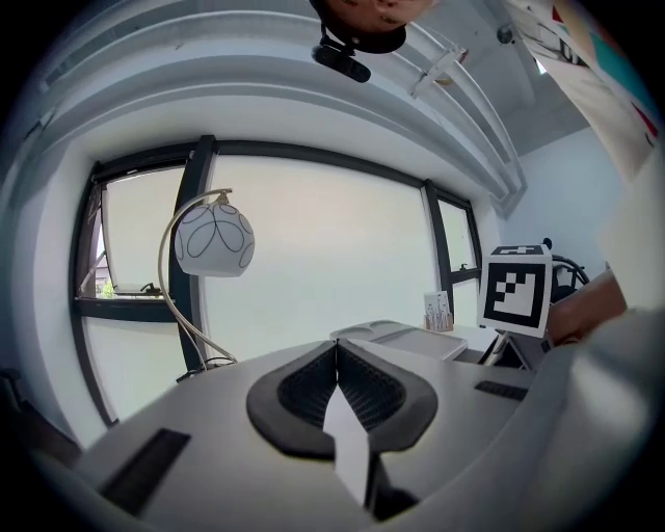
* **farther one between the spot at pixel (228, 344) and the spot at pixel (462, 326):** The spot at pixel (228, 344)
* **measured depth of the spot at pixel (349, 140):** 78 centimeters
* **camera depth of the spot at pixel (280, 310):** 71 centimeters
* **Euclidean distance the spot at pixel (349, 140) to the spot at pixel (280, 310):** 102 centimeters
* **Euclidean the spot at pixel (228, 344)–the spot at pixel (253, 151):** 101 centimeters
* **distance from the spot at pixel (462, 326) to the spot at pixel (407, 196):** 106 centimeters
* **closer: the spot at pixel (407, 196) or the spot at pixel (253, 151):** The spot at pixel (253, 151)
